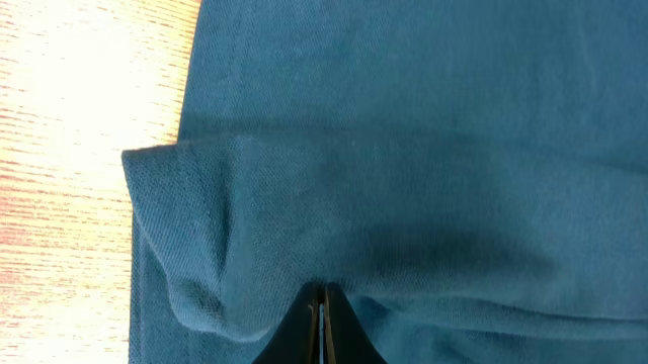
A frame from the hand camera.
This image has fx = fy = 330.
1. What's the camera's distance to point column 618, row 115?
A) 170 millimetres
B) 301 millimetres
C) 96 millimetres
A)
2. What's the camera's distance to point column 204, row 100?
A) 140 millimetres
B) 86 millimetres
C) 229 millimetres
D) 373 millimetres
A)
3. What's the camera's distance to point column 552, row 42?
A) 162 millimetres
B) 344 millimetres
A)
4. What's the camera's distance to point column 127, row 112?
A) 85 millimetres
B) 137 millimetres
B)
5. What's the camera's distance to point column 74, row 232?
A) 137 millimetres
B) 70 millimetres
A)
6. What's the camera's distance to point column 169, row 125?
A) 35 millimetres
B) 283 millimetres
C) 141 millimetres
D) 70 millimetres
C)
